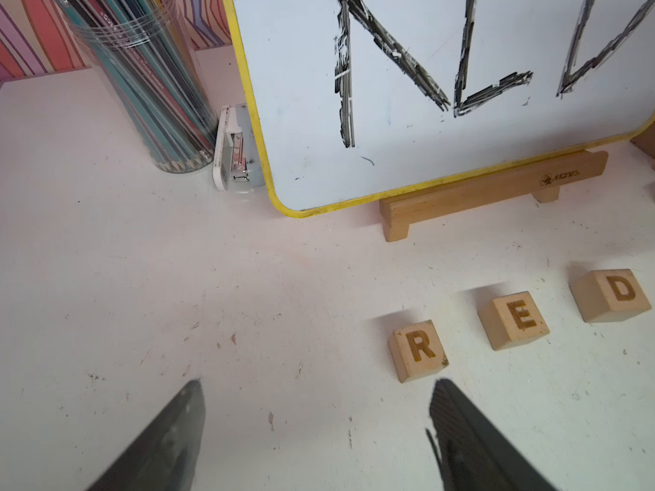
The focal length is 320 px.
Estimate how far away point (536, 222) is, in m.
0.30
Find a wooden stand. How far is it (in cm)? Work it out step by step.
Location: (498, 189)
Opposite edges: (383, 221), (605, 166)
Size in pixels = √((605 - 383)² + (221 - 166)²) = 229 px
Real size ≈ 19.4 cm
Depth = focal length × real size / size in pixels = 320 × 19.4 / 229 = 27.1 cm
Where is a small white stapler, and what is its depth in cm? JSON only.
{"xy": [231, 148], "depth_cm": 33.9}
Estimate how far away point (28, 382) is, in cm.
24.3
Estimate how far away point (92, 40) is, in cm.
23.3
